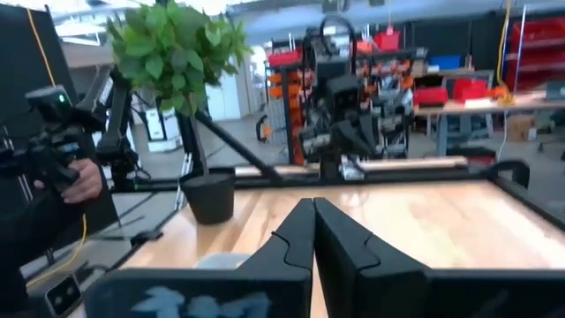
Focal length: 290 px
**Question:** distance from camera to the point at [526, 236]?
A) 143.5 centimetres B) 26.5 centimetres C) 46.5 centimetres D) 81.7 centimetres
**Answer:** C)

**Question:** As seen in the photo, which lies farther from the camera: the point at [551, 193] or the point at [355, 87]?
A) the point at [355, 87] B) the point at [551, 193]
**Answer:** B)

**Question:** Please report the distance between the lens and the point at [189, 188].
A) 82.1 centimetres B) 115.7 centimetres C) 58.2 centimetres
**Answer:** C)

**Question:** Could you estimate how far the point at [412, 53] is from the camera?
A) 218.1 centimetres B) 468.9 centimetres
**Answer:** A)

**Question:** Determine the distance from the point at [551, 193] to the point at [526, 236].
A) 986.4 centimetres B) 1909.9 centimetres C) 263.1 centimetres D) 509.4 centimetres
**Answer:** C)

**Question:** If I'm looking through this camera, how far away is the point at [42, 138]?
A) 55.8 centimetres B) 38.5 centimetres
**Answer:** A)

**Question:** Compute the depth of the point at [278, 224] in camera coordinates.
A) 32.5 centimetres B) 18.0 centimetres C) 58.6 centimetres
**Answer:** C)

